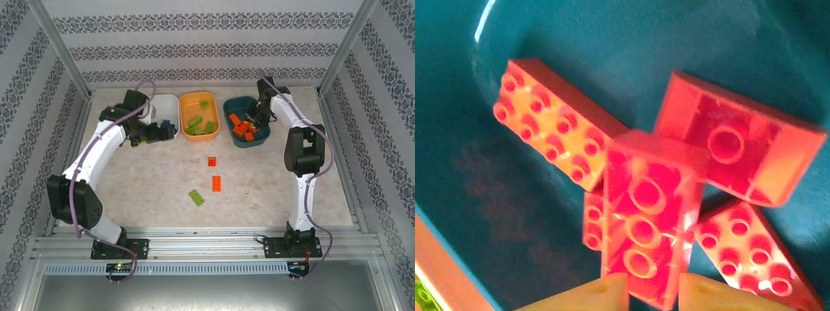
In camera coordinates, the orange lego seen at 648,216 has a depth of 10.3 cm.
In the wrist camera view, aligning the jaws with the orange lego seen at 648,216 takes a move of 0.2 cm to the left and 1.5 cm up.
